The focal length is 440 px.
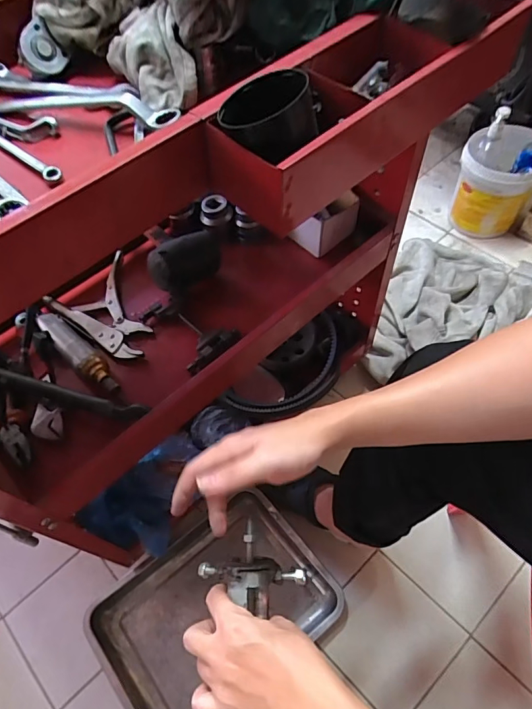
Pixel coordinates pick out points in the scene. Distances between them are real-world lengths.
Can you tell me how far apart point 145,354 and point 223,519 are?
1.068 ft

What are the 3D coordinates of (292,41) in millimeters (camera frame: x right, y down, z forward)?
(23, -281, 429)

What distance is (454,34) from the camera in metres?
0.365

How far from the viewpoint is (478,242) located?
1.188 metres

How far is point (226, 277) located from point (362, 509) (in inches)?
15.94

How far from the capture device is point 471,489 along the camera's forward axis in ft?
1.398

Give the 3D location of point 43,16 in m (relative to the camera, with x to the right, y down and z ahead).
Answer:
(-0.215, -0.322, 0.449)

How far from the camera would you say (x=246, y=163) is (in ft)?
1.033

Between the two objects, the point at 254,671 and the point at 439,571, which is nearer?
the point at 254,671

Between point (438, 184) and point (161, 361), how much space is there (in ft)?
3.392

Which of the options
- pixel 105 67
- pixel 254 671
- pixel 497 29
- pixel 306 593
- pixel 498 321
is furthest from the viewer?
pixel 498 321

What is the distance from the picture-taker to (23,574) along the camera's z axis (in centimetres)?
77.6

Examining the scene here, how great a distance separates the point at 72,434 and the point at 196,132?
39.8cm

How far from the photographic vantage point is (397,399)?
357 millimetres

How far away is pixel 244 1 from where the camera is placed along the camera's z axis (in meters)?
0.397

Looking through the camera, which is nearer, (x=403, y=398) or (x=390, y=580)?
(x=403, y=398)

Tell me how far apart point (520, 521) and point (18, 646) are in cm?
83.7

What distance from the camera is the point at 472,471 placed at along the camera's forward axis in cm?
41.2

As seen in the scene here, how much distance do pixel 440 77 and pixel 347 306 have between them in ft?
1.903

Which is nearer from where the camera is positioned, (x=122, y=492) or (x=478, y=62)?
(x=478, y=62)

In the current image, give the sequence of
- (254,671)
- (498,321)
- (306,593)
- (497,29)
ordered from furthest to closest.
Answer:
(498,321) → (306,593) → (497,29) → (254,671)

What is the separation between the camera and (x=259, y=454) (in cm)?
33.2

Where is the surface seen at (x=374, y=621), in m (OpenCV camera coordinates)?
(0.189, 0.465, 0.722)
